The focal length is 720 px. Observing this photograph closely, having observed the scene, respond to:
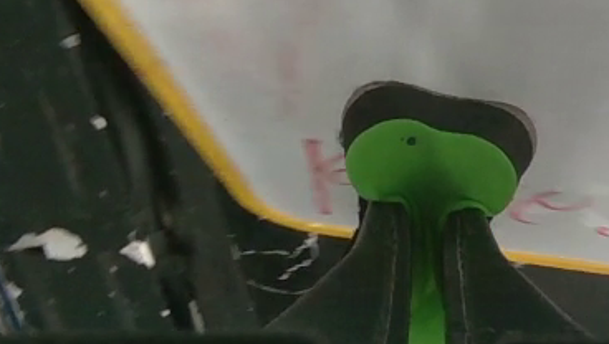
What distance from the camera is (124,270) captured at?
0.267 metres

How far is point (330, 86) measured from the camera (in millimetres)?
145

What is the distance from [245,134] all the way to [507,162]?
0.226 ft

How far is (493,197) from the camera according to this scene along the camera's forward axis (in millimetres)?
129

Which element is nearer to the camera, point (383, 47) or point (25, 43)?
point (383, 47)

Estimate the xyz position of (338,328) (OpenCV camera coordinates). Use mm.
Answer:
(4, 17, 82)

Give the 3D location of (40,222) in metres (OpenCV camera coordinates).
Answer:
(-0.088, 0.017, 0.268)

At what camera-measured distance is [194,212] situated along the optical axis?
0.812ft

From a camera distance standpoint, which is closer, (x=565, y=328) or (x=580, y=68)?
(x=565, y=328)

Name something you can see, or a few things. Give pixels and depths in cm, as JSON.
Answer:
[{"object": "eraser", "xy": [429, 167], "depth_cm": 12.9}]

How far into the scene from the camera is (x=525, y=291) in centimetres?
8.9

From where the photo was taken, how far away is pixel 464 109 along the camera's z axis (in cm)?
12.9

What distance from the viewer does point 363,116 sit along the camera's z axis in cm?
13.3

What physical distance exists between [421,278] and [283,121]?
0.063 meters

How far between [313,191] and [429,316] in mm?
85

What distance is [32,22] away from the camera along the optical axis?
0.772 feet

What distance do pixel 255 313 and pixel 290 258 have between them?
0.028m

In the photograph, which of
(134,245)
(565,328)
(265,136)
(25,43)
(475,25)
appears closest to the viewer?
(565,328)
